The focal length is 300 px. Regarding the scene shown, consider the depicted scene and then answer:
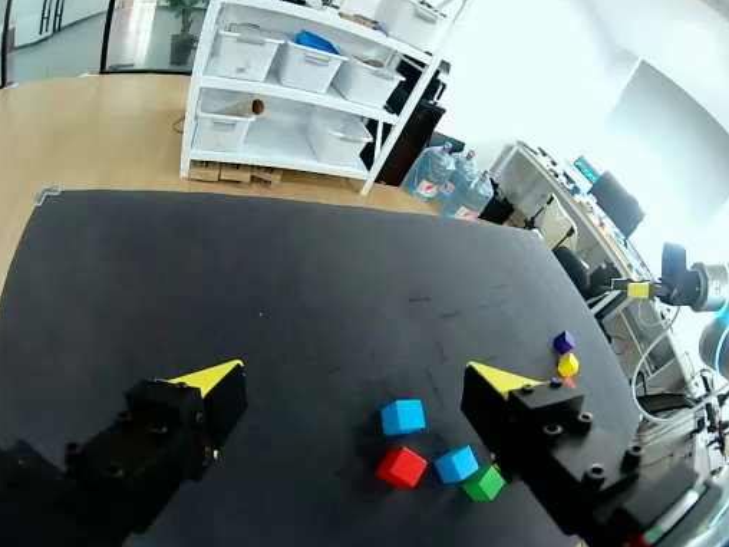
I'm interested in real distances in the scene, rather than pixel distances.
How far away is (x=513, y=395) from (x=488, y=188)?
2159mm

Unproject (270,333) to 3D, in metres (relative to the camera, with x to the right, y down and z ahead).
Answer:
(-0.093, 0.061, 0.288)

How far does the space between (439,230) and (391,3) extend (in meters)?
1.27

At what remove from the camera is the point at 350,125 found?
1.66 m

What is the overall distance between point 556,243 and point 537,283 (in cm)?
156.8

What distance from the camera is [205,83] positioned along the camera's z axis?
3.215 feet

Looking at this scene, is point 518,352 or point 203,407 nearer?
point 203,407

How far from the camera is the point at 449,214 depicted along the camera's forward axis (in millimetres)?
2153

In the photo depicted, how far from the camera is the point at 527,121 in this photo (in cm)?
231.5

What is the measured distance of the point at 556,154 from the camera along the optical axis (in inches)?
98.34

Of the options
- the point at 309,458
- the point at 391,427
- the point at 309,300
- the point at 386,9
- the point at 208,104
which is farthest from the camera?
the point at 208,104

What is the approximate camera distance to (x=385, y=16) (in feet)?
3.46

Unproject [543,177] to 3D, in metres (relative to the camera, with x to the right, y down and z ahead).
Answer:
(1.899, -0.983, 2.672)

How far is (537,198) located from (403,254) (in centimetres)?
301.6

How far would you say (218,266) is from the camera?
0.31 meters

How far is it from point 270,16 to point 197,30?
4.737 ft

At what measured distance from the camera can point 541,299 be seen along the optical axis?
1.938 feet

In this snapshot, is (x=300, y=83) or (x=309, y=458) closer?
(x=309, y=458)

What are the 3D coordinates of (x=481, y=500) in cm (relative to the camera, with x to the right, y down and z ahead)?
(13.2, 25.4, 24.7)

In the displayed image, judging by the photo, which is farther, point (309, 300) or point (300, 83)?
point (300, 83)

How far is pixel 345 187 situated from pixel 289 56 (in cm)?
93.4

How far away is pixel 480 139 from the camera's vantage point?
2.41 meters

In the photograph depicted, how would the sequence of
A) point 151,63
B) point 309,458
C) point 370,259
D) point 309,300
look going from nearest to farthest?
point 309,458
point 309,300
point 370,259
point 151,63
